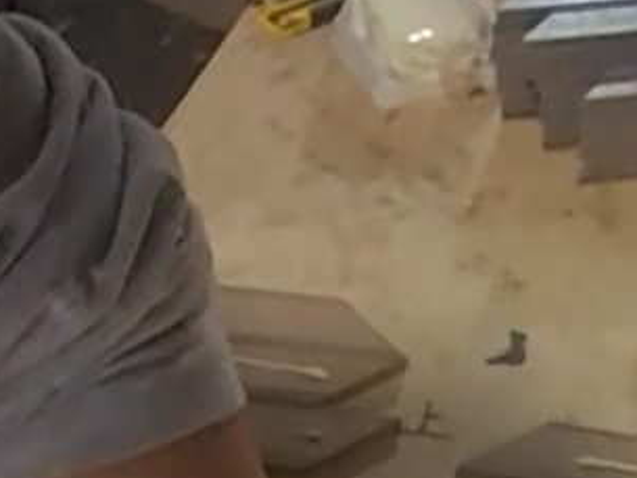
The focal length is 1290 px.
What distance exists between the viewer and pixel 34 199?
27.7 cm

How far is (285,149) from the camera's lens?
0.923 meters

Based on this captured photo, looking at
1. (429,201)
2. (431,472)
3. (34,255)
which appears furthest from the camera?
(429,201)

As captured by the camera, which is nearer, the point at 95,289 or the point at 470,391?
the point at 95,289

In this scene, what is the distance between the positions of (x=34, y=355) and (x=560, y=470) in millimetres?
429

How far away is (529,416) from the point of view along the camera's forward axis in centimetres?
68.7

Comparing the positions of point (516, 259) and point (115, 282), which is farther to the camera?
point (516, 259)

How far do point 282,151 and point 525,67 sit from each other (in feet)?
0.599

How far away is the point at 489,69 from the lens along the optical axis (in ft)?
2.993

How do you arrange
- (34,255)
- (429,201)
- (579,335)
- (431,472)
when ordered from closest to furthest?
(34,255) → (431,472) → (579,335) → (429,201)

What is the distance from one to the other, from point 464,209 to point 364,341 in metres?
0.158

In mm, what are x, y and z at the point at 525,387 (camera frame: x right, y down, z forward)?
(114, 82, 708)

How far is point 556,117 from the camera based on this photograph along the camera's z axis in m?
0.865

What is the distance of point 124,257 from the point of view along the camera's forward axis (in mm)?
292

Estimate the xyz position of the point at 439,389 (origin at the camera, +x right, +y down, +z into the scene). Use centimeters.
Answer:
(6.6, 8.2, 70.2)

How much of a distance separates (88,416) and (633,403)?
0.444m

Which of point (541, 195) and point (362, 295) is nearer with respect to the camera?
point (362, 295)

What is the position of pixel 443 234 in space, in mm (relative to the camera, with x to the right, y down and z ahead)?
(80, -3, 815)

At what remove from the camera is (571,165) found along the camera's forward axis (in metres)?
0.880

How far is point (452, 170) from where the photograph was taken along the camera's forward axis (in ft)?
2.848

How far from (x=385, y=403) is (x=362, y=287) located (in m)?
0.103

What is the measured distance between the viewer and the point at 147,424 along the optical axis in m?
0.301

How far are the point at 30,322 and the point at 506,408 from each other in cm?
45.5
